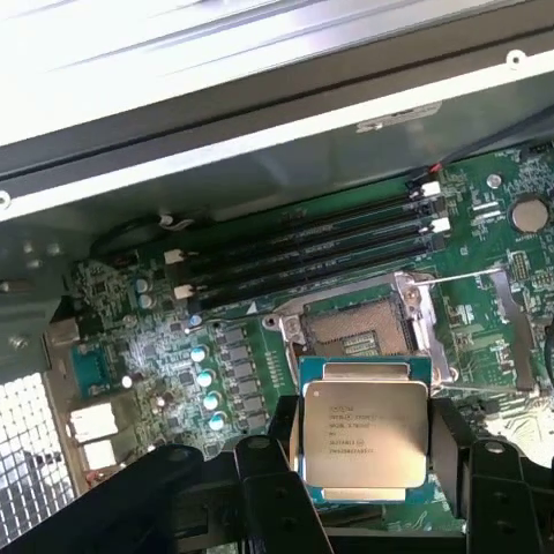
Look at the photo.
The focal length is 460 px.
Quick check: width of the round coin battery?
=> 23 millimetres
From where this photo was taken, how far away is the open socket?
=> 264 millimetres
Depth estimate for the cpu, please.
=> 136 millimetres
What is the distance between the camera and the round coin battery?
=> 262 millimetres
